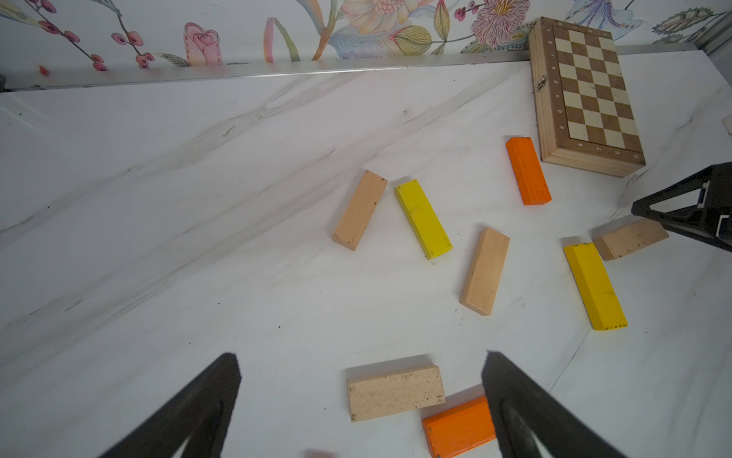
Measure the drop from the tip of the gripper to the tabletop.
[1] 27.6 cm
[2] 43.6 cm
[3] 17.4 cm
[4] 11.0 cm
[3] 17.4 cm
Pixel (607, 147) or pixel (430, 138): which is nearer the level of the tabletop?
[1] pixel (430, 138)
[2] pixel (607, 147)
[1] pixel (430, 138)
